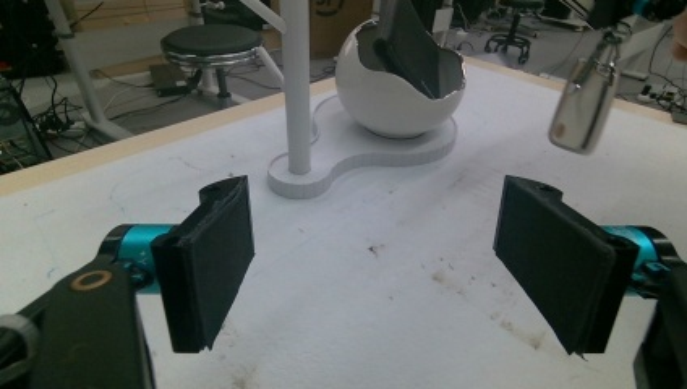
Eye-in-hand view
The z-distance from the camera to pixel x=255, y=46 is 111.1 centimeters.
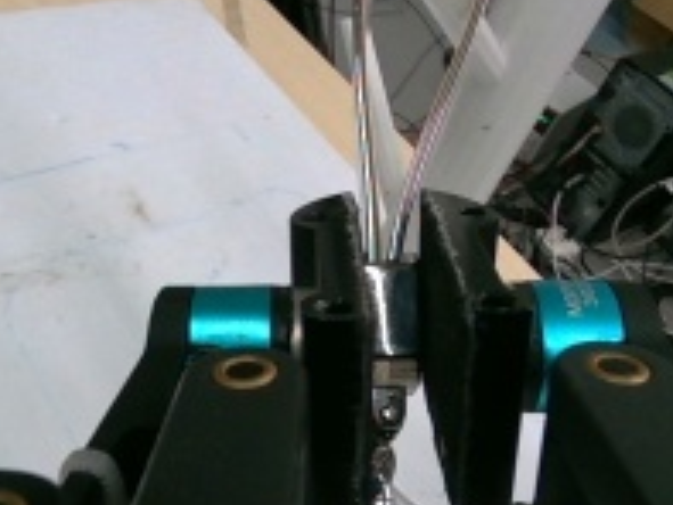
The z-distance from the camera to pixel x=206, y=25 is 48.0 centimeters.
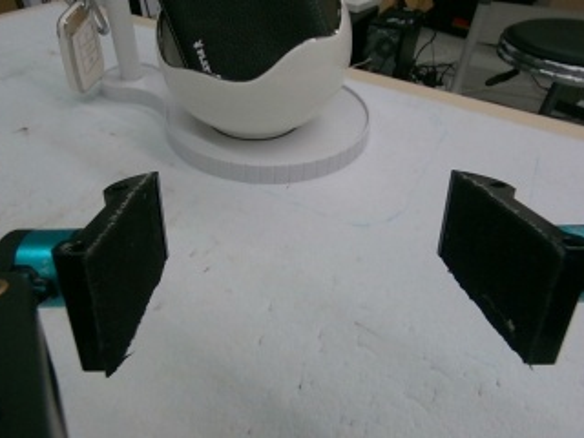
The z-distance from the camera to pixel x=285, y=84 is 23.7 centimeters.
